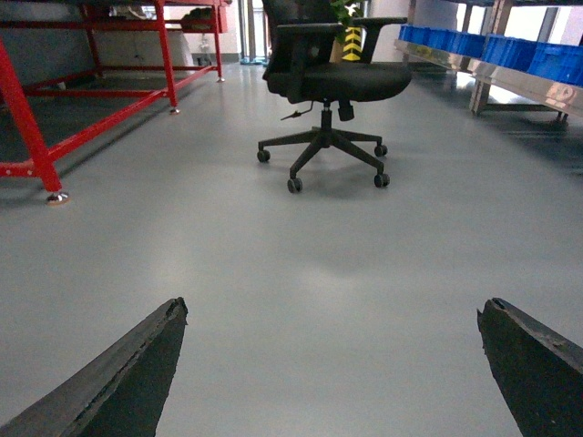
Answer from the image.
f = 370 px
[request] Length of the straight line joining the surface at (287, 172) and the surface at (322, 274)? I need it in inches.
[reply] 29.6 inches
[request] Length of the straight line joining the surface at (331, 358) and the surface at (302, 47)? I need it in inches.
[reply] 41.0 inches
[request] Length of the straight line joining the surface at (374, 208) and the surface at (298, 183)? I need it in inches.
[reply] 12.9 inches
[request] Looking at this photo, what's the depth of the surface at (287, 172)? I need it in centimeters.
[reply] 167.5 centimeters
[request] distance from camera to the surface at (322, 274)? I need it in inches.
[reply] 41.0 inches
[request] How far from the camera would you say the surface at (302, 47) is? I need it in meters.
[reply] 1.279 meters
